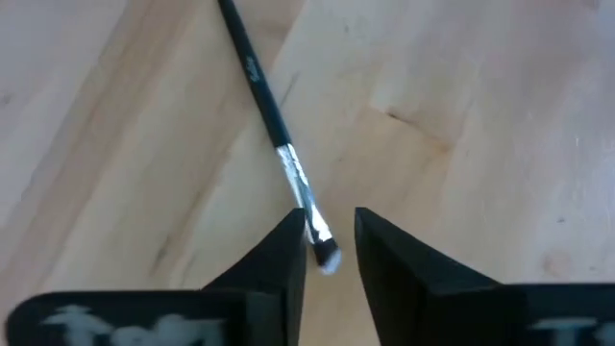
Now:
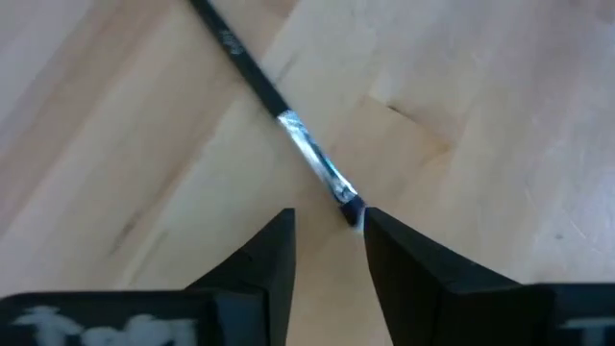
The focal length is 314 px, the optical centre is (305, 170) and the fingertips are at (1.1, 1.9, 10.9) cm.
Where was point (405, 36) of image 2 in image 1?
[398, 44]
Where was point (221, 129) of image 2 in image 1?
[236, 150]
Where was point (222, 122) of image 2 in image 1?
[237, 143]
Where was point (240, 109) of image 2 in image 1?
[252, 131]
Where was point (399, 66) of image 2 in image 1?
[395, 74]
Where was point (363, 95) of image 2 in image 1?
[363, 105]
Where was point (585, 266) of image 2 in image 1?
[588, 248]
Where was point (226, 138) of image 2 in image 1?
[240, 161]
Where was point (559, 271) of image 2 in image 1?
[562, 255]
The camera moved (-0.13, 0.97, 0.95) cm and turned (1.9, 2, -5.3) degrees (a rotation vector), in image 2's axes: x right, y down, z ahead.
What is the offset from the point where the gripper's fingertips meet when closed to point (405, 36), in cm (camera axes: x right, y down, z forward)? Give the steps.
In image 1: (398, 44)
Lens distortion: small
With the camera's turn undone = (398, 44) rotated by (-1.9, -2, 5.3) degrees = (396, 66)
Shift in y = 66 − 36 = 30 px
Pixels from centre = 66 − 170 = -104 px
Depth = (focal length × move down − pixels from centre × move ahead) / shift = (314 × 0.97 − (-104) × 0.95) / 30 = (304.58 − (-98.8)) / 30 = 403.38 / 30 = 13.4 cm
Right of the camera = (x − centre x) × depth / focal length = (405 − 305) × 13.4 / 314 = 4.3 cm
Down from the camera = (y − centre y) × depth / focal length = (36 − 170) × 13.4 / 314 = -5.7 cm
Offset = (right, down, depth) − fingertips = (4.3, -5.7, 13.4) − (1.1, 1.9, 10.9) = (3.2, -7.6, 2.5) cm
If I closed now, would that point be between the fingertips? no
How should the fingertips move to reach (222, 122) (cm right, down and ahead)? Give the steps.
In image 1: (237, 143)
Lens distortion: small
With the camera's turn undone = (237, 143) rotated by (-1.9, -2, 5.3) degrees = (228, 147)
Shift in y = 147 − 122 = 25 px
Pixels from centre = 147 − 170 = -23 px
Depth = (focal length × move down − pixels from centre × move ahead) / shift = (314 × 0.97 − (-23) × 0.95) / 25 = (304.58 − (-21.85)) / 25 = 326.43 / 25 = 13.1 cm
Right of the camera = (x − centre x) × depth / focal length = (222 − 305) × 13.1 / 314 = -3.5 cm
Down from the camera = (y − centre y) × depth / focal length = (122 − 170) × 13.1 / 314 = -2.0 cm
Offset = (right, down, depth) − fingertips = (-3.5, -2.0, 13.1) − (1.1, 1.9, 10.9) = (-4.6, -3.9, 2.2) cm
If I closed now, would that point be between the fingertips? no
